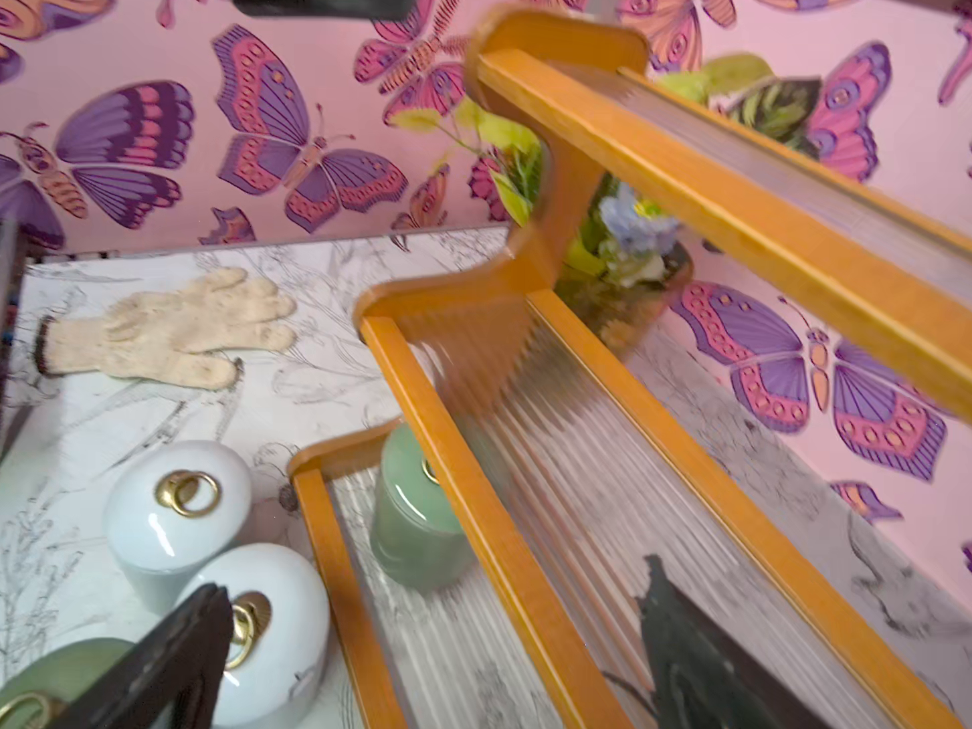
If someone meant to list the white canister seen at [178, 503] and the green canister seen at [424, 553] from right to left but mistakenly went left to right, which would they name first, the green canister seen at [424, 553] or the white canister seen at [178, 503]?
the white canister

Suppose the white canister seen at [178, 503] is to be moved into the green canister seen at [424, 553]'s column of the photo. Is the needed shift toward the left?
no

